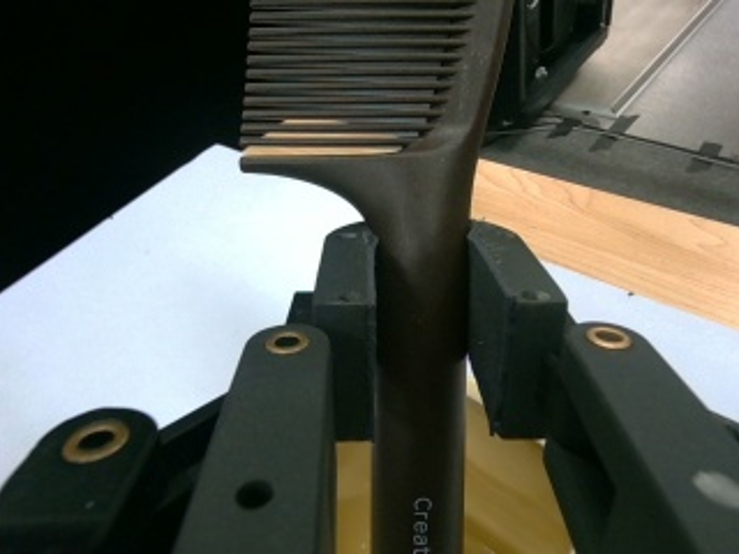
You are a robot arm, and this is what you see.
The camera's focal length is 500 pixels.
Point to the dark comb, then give the depth in metres.
column 414, row 139, 0.095 m
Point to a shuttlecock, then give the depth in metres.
Shuttlecock not visible
